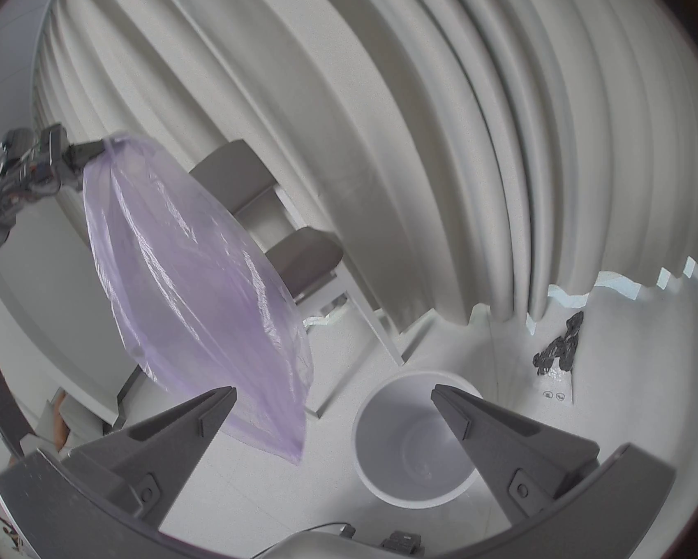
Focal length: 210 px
Can you measure the spot at (523, 257) to the spot at (314, 219) in m? Number only.
=> 0.539
Can you measure the spot at (309, 235) to the spot at (387, 158) in m? Number only.
=> 0.282
Can you measure the spot at (361, 180) to the spot at (316, 417) in m? Number only.
=> 0.701
How much farther than the spot at (387, 158) is the spot at (316, 417) from the camera in m? Number only.
=> 0.200
If I'm looking through this camera, how far away is the spot at (238, 182) in m? Number only.
=> 0.578
Estimate depth: the spot at (361, 180). Use m. Number only.
=> 0.460
Of the two, the spot at (314, 219) and the spot at (523, 257), which is closest to the camera?
=> spot at (523, 257)
What depth does the camera see the spot at (309, 235) at in m? Number only.
=> 0.567
